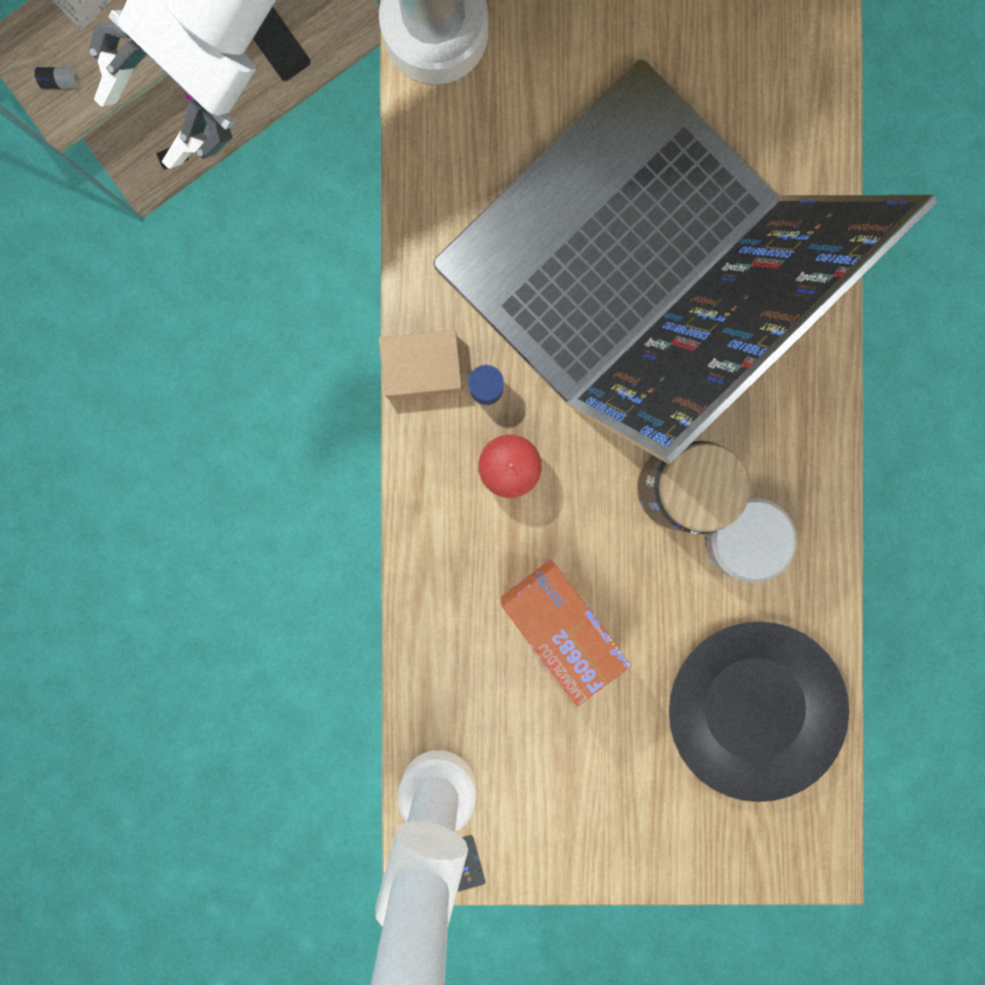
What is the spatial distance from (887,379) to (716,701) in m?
1.15

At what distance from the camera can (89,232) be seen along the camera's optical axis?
1.62 metres

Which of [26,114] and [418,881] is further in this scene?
[26,114]

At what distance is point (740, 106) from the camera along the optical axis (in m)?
0.78

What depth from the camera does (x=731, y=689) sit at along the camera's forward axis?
0.78m

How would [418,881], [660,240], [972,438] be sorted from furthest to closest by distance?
1. [972,438]
2. [660,240]
3. [418,881]

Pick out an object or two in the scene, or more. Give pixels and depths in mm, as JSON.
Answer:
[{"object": "cylinder", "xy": [486, 384], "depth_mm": 741}, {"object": "plate", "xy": [758, 711], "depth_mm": 780}]

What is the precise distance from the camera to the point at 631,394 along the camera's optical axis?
2.303 ft

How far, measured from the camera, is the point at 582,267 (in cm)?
77.0

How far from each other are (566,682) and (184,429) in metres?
1.21

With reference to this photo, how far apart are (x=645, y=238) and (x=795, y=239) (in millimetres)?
147

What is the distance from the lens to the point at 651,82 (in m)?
0.77

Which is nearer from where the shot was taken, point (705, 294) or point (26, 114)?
point (705, 294)

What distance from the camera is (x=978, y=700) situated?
1.62m

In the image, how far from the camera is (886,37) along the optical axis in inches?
63.85

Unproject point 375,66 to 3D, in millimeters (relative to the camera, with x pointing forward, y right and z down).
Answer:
(1622, -252, -921)

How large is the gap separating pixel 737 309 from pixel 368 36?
52.24 inches

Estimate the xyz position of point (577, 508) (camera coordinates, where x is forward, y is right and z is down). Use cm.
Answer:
(78.4, 8.9, 1.7)
